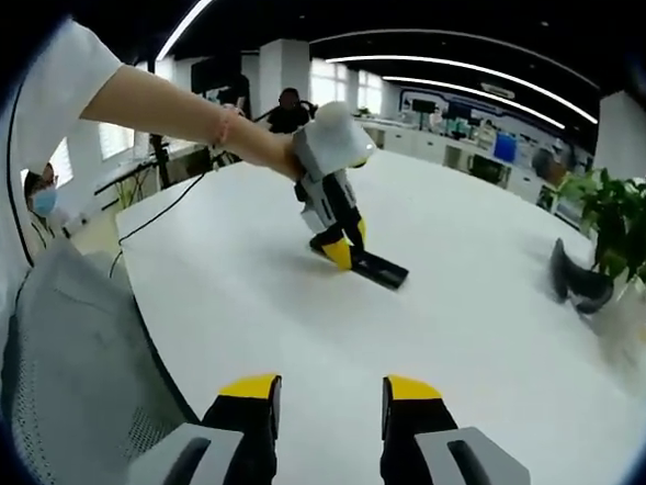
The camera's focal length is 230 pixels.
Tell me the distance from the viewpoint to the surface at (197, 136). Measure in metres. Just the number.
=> 0.217
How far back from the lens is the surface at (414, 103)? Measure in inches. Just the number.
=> 159.3
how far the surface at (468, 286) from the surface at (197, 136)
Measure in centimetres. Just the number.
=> 40.2
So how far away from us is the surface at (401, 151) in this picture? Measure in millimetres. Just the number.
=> 2412
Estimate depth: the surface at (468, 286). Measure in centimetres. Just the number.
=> 28.0
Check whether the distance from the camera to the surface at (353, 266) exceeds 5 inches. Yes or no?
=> Yes
